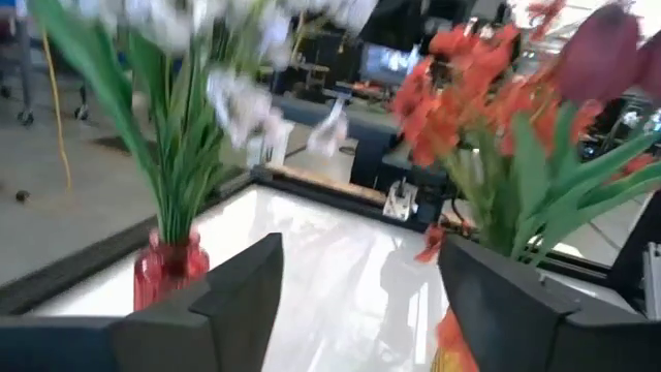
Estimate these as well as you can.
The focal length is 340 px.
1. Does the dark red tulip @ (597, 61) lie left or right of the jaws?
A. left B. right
B.
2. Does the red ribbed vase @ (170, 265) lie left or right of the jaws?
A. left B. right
A.
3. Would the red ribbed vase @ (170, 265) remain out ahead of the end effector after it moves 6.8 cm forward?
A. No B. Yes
B.
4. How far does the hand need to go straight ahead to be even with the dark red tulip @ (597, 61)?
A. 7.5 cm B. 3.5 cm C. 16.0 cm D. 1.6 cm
A.
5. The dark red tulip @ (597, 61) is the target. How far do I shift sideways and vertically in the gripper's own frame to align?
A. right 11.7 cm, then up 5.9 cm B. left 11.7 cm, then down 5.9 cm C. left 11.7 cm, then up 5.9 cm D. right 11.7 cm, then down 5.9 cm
A.
